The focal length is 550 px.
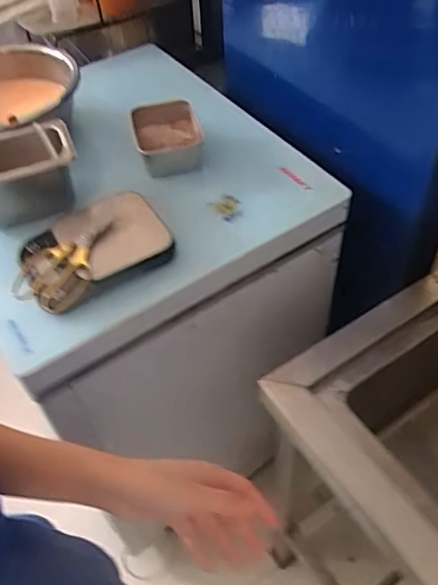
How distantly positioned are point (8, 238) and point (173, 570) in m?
0.872

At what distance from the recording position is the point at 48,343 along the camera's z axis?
26.58 inches

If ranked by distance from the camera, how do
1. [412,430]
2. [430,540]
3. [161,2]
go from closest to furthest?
[430,540] < [412,430] < [161,2]

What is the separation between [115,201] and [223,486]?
45.3 cm

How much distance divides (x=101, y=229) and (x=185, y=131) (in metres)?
0.269

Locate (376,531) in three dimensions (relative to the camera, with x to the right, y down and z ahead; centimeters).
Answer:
(17.4, 26.4, 61.0)

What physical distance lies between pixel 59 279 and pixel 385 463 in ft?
1.529

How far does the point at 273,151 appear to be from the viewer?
897mm

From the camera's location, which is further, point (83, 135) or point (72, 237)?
point (83, 135)

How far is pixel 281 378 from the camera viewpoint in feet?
2.347

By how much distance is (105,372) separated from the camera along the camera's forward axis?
0.763 metres

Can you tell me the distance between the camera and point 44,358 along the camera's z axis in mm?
669

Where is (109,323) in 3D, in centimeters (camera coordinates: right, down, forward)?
(-13.7, 3.8, 68.8)

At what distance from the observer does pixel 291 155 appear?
0.879 m

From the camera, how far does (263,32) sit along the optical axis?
5.514ft

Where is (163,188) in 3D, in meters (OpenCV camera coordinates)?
(-0.088, -0.164, 0.871)

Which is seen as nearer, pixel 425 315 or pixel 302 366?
pixel 302 366

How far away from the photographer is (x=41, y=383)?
67.9 centimetres

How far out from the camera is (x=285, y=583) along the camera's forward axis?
3.897ft

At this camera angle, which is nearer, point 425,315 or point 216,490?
point 216,490

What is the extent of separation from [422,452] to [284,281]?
0.518 m

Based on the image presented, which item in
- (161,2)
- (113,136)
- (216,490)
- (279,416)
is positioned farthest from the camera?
(161,2)

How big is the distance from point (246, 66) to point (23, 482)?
92.2cm
